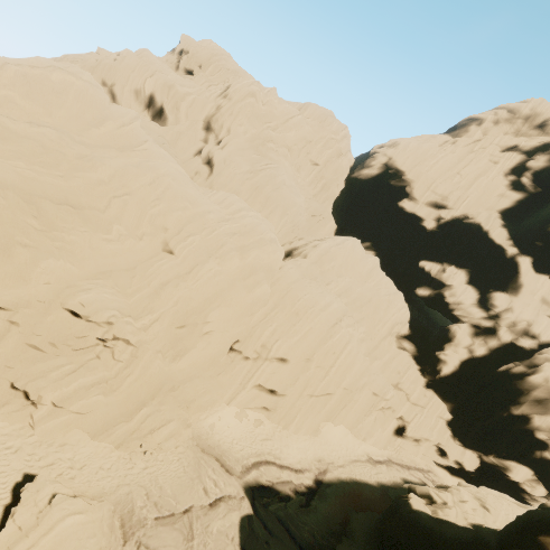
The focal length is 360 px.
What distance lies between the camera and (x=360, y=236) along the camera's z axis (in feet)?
164

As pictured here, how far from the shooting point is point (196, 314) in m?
22.3

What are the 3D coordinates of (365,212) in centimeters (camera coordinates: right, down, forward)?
(1187, -814, 5032)

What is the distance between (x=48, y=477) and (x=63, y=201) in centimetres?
1390

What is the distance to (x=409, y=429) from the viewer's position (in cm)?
3402

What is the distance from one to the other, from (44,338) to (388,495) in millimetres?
25604

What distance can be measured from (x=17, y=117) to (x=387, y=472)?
36219 mm

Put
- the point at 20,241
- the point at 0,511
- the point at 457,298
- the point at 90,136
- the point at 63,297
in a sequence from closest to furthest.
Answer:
the point at 0,511
the point at 20,241
the point at 63,297
the point at 90,136
the point at 457,298

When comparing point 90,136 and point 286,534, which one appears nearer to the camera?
point 286,534

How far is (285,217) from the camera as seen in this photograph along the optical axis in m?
36.8

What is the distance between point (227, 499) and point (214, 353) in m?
9.35

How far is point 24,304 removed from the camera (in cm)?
1606

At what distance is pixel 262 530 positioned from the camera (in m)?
18.0

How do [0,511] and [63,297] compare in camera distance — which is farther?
[63,297]

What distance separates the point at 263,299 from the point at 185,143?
2191 cm

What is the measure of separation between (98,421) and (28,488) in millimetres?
4884

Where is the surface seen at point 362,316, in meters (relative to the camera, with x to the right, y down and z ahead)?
(8.43, 4.21, 35.91)

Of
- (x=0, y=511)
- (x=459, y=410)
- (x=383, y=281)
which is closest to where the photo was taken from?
(x=0, y=511)

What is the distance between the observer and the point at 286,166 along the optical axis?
42.1 m

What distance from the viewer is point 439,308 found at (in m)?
40.1

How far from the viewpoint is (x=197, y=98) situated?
39.5m

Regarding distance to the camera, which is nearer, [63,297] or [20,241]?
[20,241]

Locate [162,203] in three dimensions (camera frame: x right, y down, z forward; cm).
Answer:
(-751, -469, 2374)
